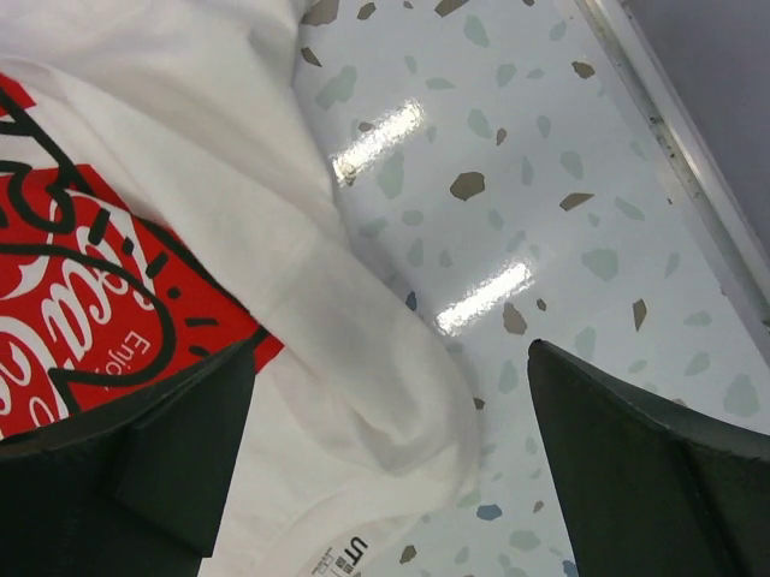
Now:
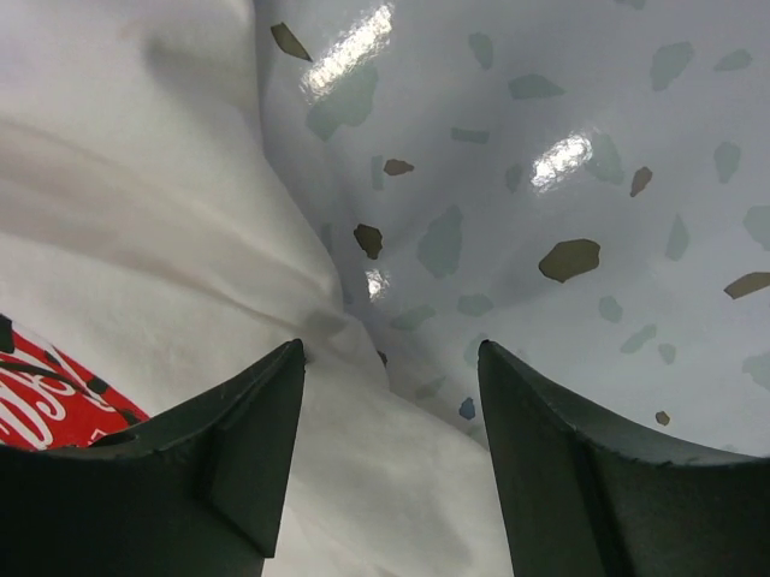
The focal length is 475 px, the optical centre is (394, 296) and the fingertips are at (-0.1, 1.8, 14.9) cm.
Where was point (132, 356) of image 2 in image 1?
[199, 211]
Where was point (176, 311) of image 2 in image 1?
[230, 186]
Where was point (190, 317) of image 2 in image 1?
[238, 193]
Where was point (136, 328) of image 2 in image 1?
[205, 192]
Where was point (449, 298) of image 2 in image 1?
[397, 213]
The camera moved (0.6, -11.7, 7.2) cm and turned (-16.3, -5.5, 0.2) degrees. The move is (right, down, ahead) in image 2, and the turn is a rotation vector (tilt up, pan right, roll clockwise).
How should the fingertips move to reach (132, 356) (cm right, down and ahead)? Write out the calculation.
Same point in image 1: (199, 211)
Lens distortion: small
Corrected for the turn = (199, 211) rotated by (16.3, 5.5, -0.2) degrees = (234, 66)
Parallax in y = 66 - 356 = -290 px
Pixels from centre = 66 - 296 = -230 px
Depth = (focal length × move down - pixels from centre × move ahead) / parallax = (475 × (-11.7) - (-230) × 7.2) / (-290) = (-5557.5 - (-1656)) / (-290) = -3901.5 / (-290) = 13.5 cm
Right of the camera = (x - centre x) × depth / focal length = (132 - 394) × 13.5 / 475 = -7.4 cm
Down from the camera = (y - centre y) × depth / focal length = (356 - 296) × 13.5 / 475 = 1.7 cm
Offset = (right, down, depth) - fingertips = (-7.4, 1.7, 13.5) - (-0.1, 1.8, 14.9) = (-7.3, -0.1, -1.4) cm
Would the fingertips close on that exact spot? no
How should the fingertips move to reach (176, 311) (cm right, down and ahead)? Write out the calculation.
Same point in image 1: (230, 186)
Lens distortion: small
Corrected for the turn = (230, 186) rotated by (16.3, 5.5, -0.2) degrees = (264, 36)
Parallax in y = 36 - 311 = -275 px
Pixels from centre = 36 - 296 = -260 px
Depth = (focal length × move down - pixels from centre × move ahead) / parallax = (475 × (-11.7) - (-260) × 7.2) / (-275) = (-5557.5 - (-1872)) / (-275) = -3685.5 / (-275) = 13.4 cm
Right of the camera = (x - centre x) × depth / focal length = (176 - 394) × 13.4 / 475 = -6.1 cm
Down from the camera = (y - centre y) × depth / focal length = (311 - 296) × 13.4 / 475 = 0.4 cm
Offset = (right, down, depth) - fingertips = (-6.1, 0.4, 13.4) - (-0.1, 1.8, 14.9) = (-6.0, -1.4, -1.5) cm
Would the fingertips close on that exact spot? no
